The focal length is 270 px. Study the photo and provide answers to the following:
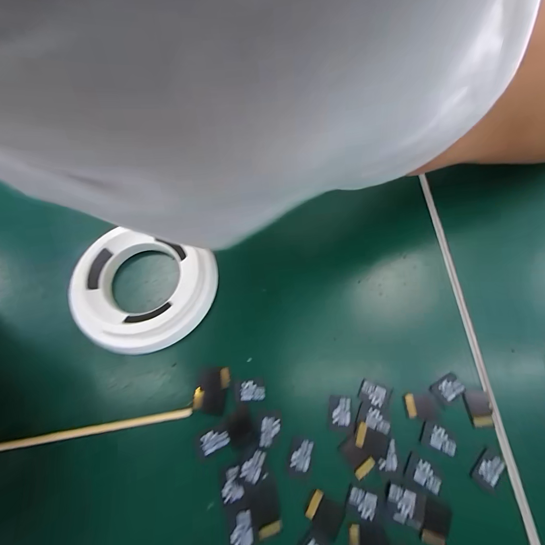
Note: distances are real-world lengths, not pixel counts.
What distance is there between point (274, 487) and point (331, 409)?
39mm

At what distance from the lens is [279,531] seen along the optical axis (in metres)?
0.106

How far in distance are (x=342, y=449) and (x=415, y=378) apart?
4.8 centimetres

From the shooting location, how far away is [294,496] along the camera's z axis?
11.1 centimetres

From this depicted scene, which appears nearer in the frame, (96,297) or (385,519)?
(385,519)

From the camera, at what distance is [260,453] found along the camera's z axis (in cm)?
11.6

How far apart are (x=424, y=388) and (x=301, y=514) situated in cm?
7.6

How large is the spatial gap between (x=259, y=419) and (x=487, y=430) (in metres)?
0.102

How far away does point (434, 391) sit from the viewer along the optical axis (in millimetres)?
127

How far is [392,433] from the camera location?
0.395ft

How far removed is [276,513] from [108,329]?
10.7 cm

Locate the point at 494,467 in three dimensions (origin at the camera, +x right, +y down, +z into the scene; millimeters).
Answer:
(95, 83, 116)

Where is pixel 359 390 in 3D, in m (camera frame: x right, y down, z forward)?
(0.041, 0.055, 0.128)

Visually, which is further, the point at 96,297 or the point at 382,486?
the point at 96,297

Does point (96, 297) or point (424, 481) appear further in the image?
point (96, 297)

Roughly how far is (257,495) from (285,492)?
0.037ft

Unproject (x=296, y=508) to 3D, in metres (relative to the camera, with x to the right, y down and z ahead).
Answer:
(0.010, 0.095, 0.109)

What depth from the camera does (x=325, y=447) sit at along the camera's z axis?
0.118 m

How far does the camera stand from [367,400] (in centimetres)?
12.5

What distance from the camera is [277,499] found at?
0.362 feet

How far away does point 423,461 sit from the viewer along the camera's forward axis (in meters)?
0.116
